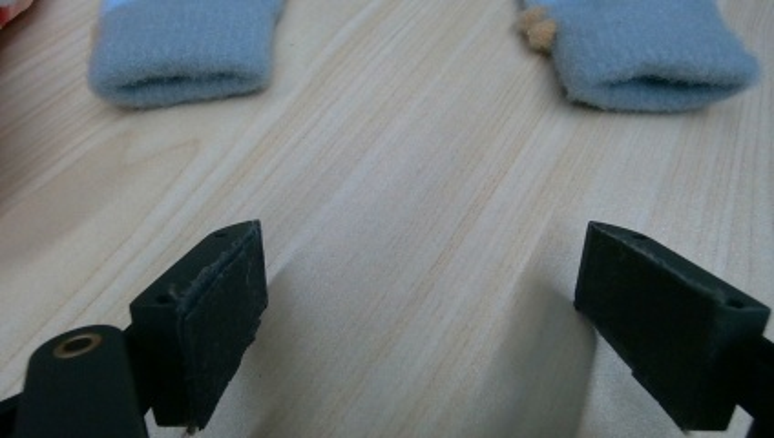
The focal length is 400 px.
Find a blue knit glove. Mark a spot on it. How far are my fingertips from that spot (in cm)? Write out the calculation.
Where the fingertips would meet: pixel (420, 245), depth ≈ 11.4 cm
Blue knit glove: pixel (181, 50), depth ≈ 12.3 cm
Ahead = object depth - fingertip depth = 12.3 - 11.4 = 0.9 cm
Right of the fingertips ≈ -7.4 cm
Down from the fingertips ≈ -6.0 cm
Straight-line distance = √(ahead² + right² + down²) = √(0.9² + (-7.4)² + (-6.0)²) = 9.6 cm
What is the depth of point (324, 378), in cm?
9.5
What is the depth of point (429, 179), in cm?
12.1
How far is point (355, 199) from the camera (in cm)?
11.8
